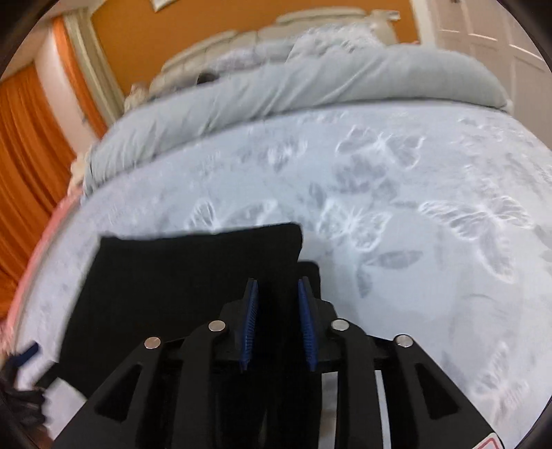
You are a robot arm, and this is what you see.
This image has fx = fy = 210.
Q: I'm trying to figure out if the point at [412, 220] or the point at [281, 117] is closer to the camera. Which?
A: the point at [412, 220]
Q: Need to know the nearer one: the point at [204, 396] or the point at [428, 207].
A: the point at [204, 396]
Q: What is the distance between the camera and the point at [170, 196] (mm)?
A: 357 mm
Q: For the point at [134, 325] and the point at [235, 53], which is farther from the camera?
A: the point at [235, 53]
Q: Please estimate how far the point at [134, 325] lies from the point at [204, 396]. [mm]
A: 160 mm
